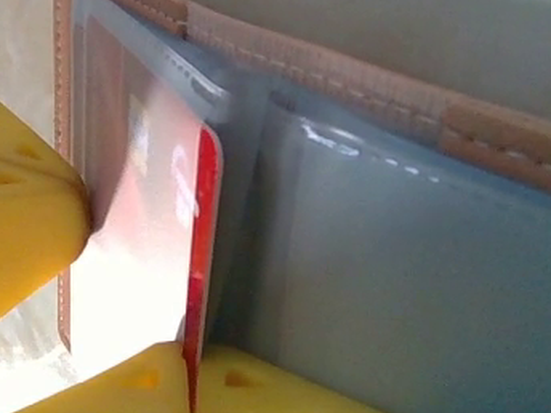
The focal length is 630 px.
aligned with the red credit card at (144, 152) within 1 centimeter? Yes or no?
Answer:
No.
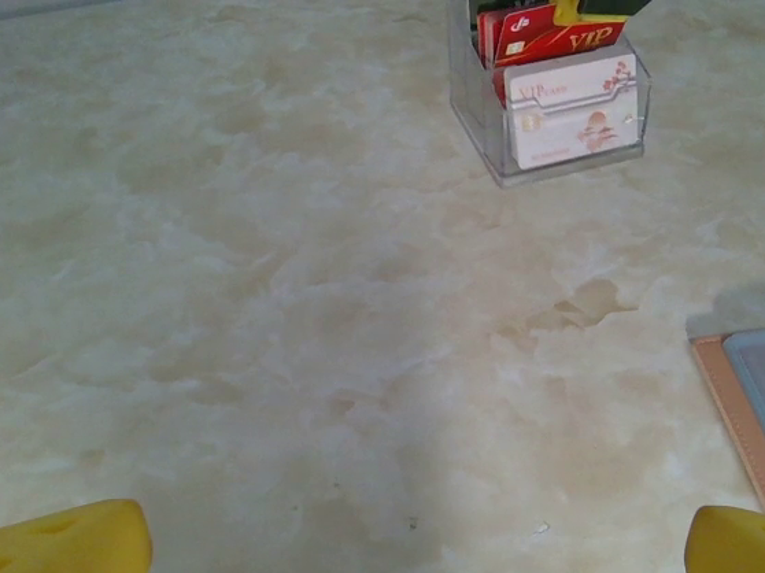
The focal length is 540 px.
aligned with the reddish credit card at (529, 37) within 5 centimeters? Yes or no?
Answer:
No.
